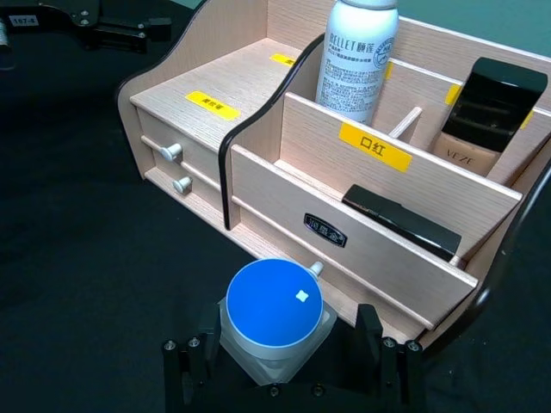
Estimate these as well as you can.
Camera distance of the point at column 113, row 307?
23.8 centimetres
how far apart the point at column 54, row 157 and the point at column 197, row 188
16.7 centimetres
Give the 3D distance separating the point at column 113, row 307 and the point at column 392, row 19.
26.1 centimetres
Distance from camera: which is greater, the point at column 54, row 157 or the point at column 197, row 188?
The point at column 54, row 157
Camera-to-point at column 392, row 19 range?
19.8 centimetres
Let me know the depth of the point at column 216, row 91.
28.1 centimetres
